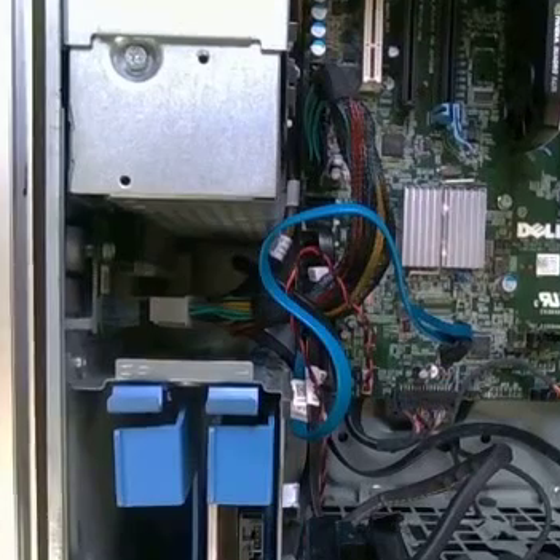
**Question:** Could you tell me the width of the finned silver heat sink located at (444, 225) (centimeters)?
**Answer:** Looks like 4.4cm.

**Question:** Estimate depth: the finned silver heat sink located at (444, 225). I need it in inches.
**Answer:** The finned silver heat sink located at (444, 225) sits about 12.9in away.

